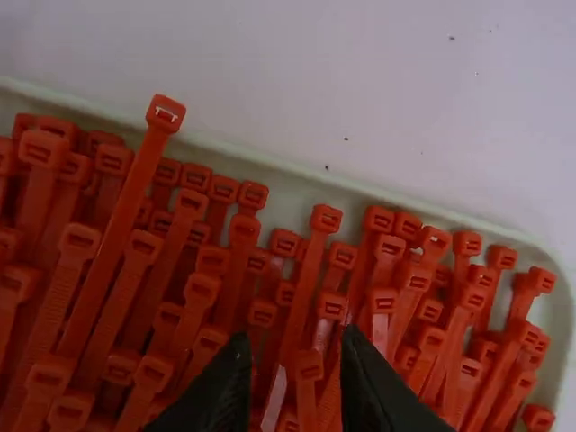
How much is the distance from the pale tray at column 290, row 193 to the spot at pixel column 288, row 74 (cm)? 4.3 cm
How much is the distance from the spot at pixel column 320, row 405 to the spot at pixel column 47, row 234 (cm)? 9.5 cm
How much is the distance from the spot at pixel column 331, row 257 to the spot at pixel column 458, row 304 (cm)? 4.8 cm
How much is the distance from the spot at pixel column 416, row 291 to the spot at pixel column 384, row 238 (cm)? 2.0 cm
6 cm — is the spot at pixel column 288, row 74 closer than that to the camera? no
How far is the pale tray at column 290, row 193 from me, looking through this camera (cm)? 12.0 cm
